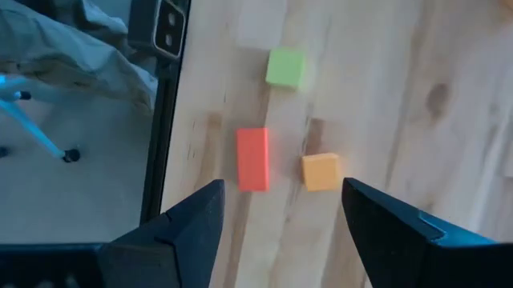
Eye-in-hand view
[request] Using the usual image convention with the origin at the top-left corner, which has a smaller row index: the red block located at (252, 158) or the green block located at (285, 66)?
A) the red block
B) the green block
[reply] B)
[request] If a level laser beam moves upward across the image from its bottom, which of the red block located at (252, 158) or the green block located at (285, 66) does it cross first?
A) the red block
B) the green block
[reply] A)
